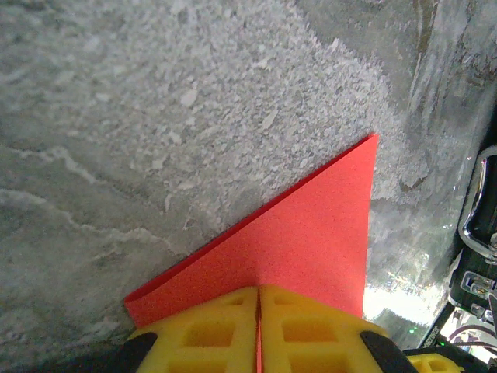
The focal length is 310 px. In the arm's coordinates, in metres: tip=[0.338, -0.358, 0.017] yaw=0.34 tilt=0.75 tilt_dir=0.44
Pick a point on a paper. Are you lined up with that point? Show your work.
Paper: at (311, 232)
Where the gripper would land, going straight down: (254, 300)
Offset right in the picture: about 0.024 m
Offset up in the picture: about 0.015 m
Picture right, in the arm's axes = (cos(yaw), sin(yaw)) = (cos(0.34), sin(0.34)) = (0.943, 0.333)
Picture up, in the arm's axes = (-sin(yaw), cos(yaw)) = (-0.333, 0.943)
Move = offset right * picture right + offset up * picture up = 0.024 * (0.943, 0.333) + 0.015 * (-0.333, 0.943) = (0.018, 0.022) m
Target = tip + move = (0.338, -0.358) + (0.018, 0.022) = (0.356, -0.336) m
Distance to move = sqrt(0.018^2 + 0.022^2) = 0.028 m
Lined up (within 0.02 m)? 0.028 >= 0.02, so no
